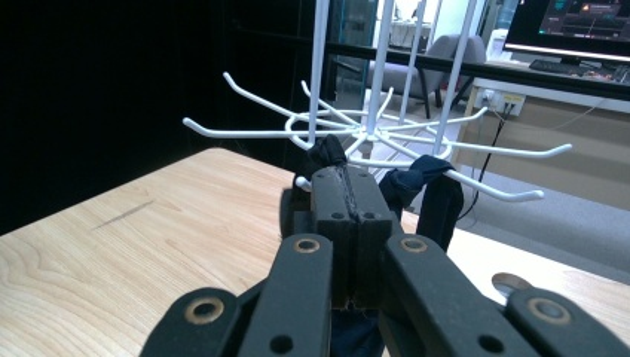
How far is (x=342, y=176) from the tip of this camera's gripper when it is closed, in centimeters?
0.7

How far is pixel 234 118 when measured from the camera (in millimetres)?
1505

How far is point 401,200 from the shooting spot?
14.9 centimetres

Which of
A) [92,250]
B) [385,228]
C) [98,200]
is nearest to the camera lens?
[385,228]

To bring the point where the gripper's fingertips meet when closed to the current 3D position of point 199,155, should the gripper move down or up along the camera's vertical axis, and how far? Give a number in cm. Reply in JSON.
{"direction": "up", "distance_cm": 5.0}

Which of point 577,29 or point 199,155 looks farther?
point 577,29

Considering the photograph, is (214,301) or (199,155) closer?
(214,301)

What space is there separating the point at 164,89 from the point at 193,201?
0.907 metres

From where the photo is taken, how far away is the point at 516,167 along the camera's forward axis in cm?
134.7

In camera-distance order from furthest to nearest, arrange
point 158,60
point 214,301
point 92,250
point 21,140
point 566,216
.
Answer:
point 566,216
point 158,60
point 21,140
point 92,250
point 214,301

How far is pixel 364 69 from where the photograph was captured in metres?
1.741

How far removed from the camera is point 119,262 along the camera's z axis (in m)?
0.360

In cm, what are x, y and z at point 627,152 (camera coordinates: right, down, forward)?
(112.1, -9.2, 114.9)

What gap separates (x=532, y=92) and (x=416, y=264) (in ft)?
4.704

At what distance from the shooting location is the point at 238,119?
1.502 metres

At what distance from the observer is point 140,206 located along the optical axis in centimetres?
45.9

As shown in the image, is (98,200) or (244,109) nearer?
(98,200)

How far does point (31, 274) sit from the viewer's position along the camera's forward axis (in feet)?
1.110

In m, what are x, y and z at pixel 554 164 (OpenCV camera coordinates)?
(0.958, -0.055, 1.275)

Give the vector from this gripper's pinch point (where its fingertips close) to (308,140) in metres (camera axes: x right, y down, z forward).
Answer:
(-0.012, -0.027, 0.064)

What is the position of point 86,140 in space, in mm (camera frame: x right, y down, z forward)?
(-724, -120, 1020)

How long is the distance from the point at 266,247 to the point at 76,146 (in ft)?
3.028

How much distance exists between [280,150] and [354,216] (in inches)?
56.09

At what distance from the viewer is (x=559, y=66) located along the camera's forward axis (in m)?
1.417

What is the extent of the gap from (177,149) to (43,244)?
1.029 metres

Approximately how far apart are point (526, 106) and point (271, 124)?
1.036 metres

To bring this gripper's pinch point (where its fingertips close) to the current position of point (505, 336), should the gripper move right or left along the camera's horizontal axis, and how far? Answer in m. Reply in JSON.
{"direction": "right", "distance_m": 0.020}
